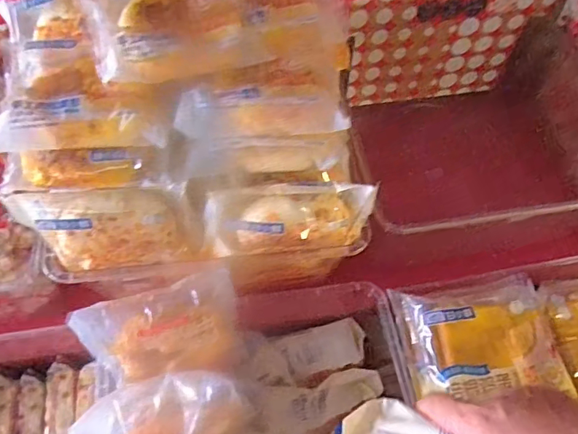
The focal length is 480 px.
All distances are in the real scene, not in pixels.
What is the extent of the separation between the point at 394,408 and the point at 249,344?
24.4 centimetres

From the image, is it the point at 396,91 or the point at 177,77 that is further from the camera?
the point at 396,91

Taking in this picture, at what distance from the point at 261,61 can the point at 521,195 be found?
514mm

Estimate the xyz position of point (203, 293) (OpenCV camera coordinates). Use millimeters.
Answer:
(-81, 72, 452)

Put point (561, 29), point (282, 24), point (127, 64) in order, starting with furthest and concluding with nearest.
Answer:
point (561, 29) > point (282, 24) > point (127, 64)

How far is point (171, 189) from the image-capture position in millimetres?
392

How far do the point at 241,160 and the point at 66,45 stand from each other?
17.7cm

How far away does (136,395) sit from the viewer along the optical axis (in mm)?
404

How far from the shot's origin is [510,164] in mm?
732

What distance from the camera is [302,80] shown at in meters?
0.382

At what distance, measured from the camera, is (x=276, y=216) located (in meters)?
0.387

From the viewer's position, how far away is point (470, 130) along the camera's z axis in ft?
2.466

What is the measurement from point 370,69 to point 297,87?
309mm

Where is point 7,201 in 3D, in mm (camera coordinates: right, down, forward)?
(-222, -12, 378)

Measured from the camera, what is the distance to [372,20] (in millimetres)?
574

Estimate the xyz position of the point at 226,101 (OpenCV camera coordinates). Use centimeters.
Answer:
(-4.8, -8.8, 36.5)

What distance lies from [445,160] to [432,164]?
0.022 meters

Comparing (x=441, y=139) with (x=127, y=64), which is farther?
(x=441, y=139)

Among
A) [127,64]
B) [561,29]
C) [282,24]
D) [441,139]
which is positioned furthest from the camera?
[441,139]

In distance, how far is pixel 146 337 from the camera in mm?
432

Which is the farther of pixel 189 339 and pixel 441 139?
pixel 441 139

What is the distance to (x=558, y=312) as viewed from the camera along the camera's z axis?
1.663ft

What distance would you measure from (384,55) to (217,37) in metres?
0.308
